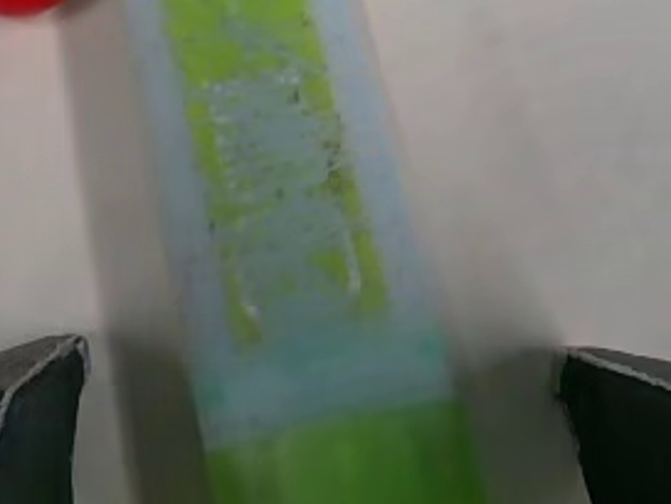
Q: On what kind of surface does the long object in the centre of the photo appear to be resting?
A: A plain, pale surface
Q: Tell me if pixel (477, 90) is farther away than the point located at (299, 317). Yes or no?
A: yes
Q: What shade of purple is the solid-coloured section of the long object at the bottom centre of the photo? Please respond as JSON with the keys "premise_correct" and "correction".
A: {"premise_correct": false, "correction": "The section at the bottom centre is green, not purple."}
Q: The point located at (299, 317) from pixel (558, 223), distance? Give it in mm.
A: 37 millimetres
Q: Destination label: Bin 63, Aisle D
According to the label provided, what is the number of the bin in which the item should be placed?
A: The item should be placed in bin 63.
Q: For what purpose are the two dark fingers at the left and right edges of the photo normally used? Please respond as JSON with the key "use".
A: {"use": "gripping and holding objects"}
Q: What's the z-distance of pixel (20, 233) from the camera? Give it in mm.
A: 107 millimetres
